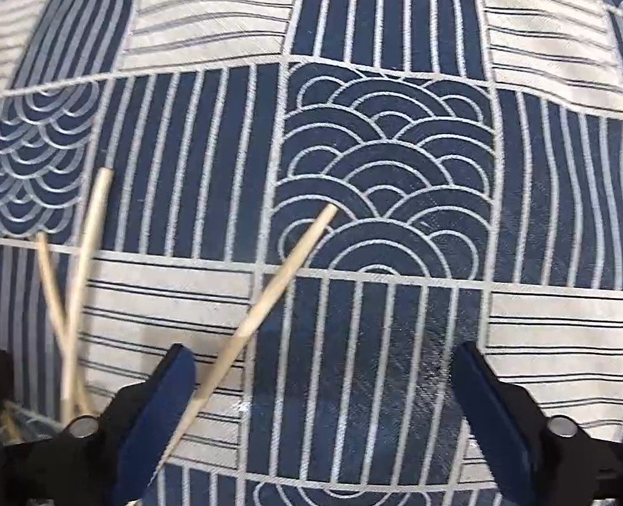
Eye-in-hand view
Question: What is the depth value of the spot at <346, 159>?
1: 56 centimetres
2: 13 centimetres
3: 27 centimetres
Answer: 2

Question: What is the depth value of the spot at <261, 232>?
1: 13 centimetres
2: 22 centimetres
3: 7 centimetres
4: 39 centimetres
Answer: 1

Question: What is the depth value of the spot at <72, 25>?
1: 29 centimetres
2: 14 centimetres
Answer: 2

